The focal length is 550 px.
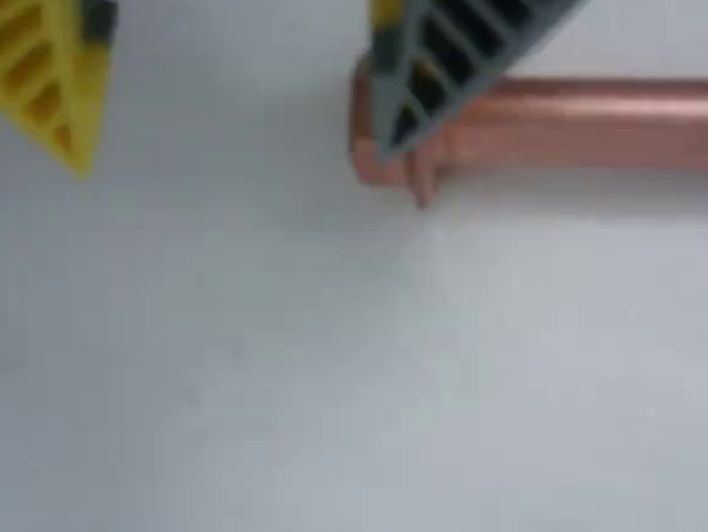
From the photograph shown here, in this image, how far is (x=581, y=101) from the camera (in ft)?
0.445

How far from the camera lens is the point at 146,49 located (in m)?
0.166

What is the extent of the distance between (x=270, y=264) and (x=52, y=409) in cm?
7.2

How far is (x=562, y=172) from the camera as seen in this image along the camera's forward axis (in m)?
0.169

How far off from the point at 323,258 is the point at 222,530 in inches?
3.20

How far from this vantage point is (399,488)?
159 millimetres

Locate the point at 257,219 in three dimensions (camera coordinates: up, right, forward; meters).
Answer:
(0.014, -0.029, 0.164)

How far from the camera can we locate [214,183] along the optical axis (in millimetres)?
164

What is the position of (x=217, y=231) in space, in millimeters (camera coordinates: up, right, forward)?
(10, -40, 163)

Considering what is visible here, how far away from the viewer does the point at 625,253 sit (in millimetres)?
169

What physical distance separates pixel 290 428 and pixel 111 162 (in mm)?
93

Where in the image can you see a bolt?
(583, 124)

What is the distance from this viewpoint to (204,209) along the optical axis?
16.4 cm

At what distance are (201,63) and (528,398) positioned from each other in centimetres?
13.9

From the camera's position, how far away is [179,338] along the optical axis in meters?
0.160
